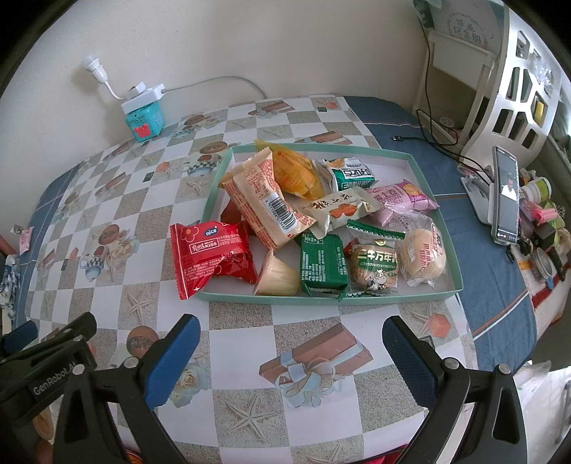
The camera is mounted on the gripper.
<question>Is the width of the green biscuit packet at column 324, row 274 smaller than 6.9 centimeters? Format: JSON</question>
<answer>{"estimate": true}</answer>
<question>Which horizontal direction in the frame leads the green biscuit packet to the teal box at column 145, row 121? Format: JSON</question>
<answer>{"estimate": "left"}</answer>
<question>Which way, right or left, should the tray at column 389, row 166 be shifted to be centred horizontally in the image? Format: JSON</question>
<answer>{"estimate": "left"}</answer>
<question>Toward the green biscuit packet: does the tray at column 389, row 166 go closer to the camera or farther from the camera? Format: JSON</question>
<answer>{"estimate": "closer"}</answer>
<question>With respect to the picture, does the teal box at column 145, row 121 head down or up to reach the green biscuit packet? Format: JSON</question>
<answer>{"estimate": "down"}</answer>
